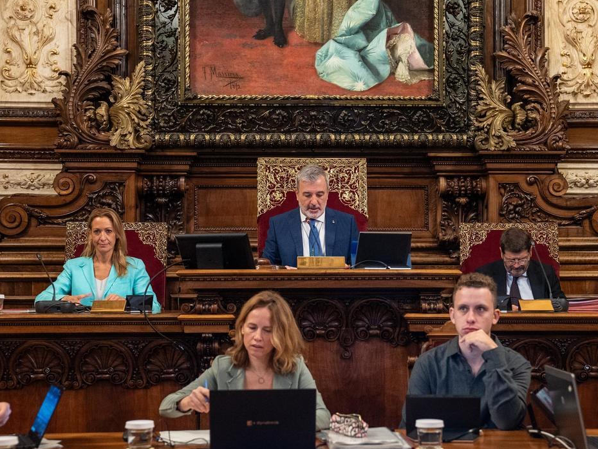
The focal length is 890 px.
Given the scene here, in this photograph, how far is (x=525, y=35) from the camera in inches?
254

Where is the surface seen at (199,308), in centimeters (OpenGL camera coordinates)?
(-48, -40, -430)

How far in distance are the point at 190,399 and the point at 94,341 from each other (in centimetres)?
147

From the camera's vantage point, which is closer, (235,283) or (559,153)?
(235,283)

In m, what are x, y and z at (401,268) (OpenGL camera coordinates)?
(0.51, -0.22, -4.45)

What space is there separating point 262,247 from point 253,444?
3431 millimetres

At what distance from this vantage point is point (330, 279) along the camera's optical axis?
14.0ft

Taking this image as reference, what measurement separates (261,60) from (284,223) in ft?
5.03

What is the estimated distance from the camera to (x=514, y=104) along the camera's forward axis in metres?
6.45

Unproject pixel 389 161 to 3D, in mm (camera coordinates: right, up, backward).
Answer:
(679, 472, -6673)

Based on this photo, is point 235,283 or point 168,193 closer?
point 235,283

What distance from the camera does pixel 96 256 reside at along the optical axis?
18.1ft

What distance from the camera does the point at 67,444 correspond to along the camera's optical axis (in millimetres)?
2798

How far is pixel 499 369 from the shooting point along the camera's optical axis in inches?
125

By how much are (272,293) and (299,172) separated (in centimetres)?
247

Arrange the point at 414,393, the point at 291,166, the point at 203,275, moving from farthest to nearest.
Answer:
1. the point at 291,166
2. the point at 203,275
3. the point at 414,393

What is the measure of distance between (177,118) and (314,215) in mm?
1550

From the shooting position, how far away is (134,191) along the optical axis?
644 cm

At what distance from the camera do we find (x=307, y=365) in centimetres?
427

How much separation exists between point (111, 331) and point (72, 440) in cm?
150

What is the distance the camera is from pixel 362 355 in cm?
431

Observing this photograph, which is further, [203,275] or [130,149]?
[130,149]

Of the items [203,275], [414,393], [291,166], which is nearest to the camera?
[414,393]
